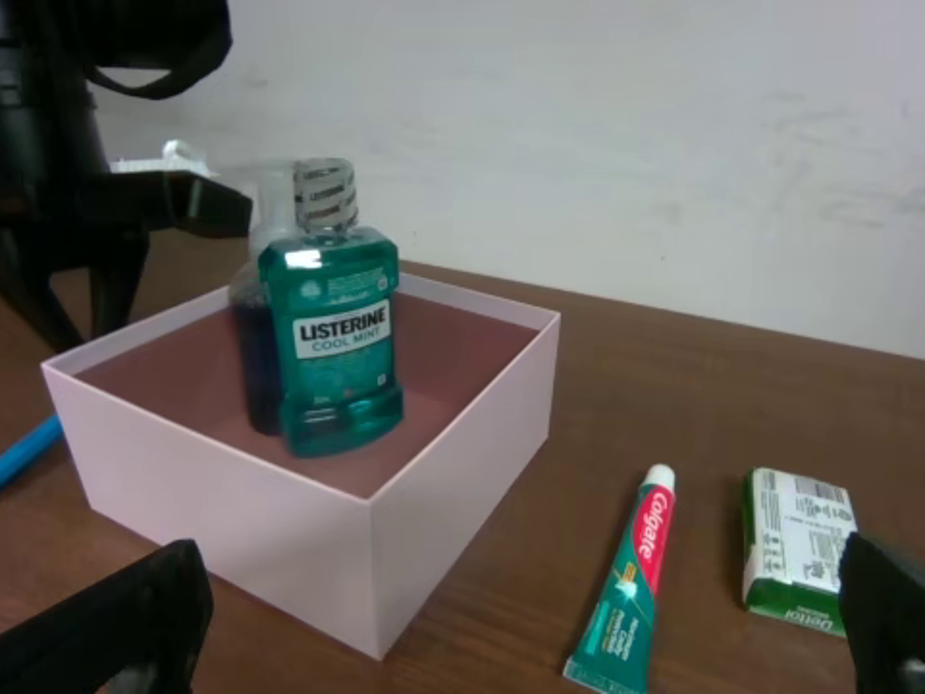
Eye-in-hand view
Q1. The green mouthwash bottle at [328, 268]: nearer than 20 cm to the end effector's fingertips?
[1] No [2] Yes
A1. 1

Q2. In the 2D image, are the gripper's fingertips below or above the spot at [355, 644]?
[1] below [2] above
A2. 2

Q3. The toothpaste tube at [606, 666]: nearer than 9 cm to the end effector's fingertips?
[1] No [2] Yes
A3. 1

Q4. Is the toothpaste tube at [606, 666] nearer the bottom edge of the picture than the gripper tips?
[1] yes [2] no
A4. 1

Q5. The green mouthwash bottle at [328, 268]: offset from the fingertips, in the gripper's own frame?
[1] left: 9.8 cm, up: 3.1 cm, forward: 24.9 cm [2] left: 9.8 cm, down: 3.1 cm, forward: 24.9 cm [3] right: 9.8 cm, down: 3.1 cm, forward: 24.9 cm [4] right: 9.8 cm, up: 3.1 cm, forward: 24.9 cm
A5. 2

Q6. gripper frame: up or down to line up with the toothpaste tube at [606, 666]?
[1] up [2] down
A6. 2

